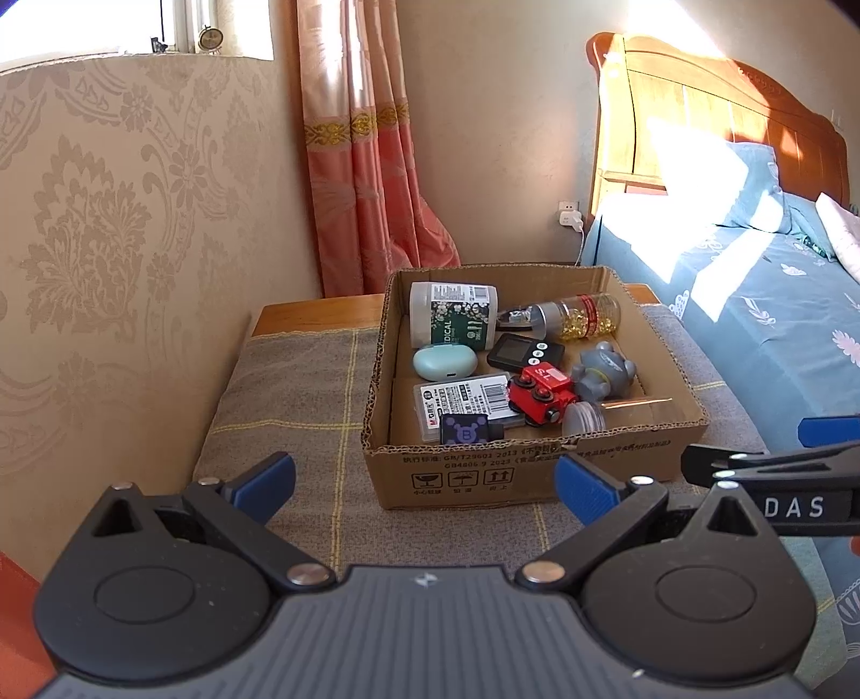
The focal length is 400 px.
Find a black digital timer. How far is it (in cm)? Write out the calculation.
Location: (511, 352)
Edges: (491, 348), (560, 363)
Size in the image = √((560 − 491)² + (363 − 348)²) = 71 px
Physical size ≈ 7.0 cm
Distance from the camera = focal length × physical size ÷ size in the image = 400 × 7.0 ÷ 71 = 39.4 cm
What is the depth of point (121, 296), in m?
0.241
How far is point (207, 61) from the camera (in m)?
0.323
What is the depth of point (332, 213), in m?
0.846
